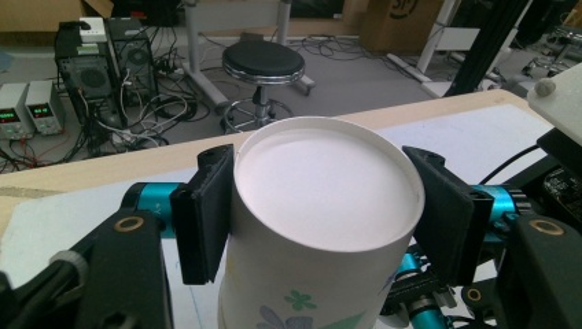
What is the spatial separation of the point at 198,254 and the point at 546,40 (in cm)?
486.3

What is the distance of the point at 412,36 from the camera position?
2.517 metres

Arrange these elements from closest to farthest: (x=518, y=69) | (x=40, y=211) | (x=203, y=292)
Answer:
(x=203, y=292)
(x=40, y=211)
(x=518, y=69)

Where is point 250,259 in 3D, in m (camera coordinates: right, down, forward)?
(-0.012, 0.027, 0.084)

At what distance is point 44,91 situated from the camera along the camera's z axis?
1.254 m

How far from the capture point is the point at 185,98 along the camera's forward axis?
5.245 ft

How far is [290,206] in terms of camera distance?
0.265 ft

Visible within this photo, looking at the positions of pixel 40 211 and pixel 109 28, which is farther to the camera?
pixel 109 28

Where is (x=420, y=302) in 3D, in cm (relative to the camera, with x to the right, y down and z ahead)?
(6.0, 6.4, 13.8)

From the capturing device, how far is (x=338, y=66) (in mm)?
2262

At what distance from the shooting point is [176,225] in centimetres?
7.4

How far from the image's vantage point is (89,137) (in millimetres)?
1232

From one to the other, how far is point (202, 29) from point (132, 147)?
796 millimetres

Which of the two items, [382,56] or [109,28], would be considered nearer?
[109,28]

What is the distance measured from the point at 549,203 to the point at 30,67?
2.299 m

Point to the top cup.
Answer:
[323,170]

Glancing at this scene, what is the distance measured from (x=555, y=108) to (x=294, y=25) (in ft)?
9.113

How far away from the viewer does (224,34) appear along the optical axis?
240.3 centimetres
